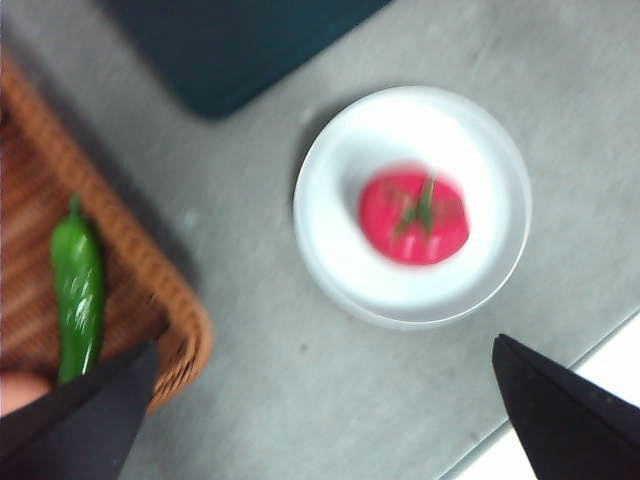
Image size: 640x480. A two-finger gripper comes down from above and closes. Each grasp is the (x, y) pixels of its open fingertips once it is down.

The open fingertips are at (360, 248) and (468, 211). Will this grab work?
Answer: Yes

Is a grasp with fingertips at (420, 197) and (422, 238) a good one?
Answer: No

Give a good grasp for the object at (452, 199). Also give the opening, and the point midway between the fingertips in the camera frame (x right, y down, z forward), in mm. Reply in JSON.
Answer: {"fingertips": [[398, 160], [419, 277]], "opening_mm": 90, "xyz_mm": [62, -17, 344]}

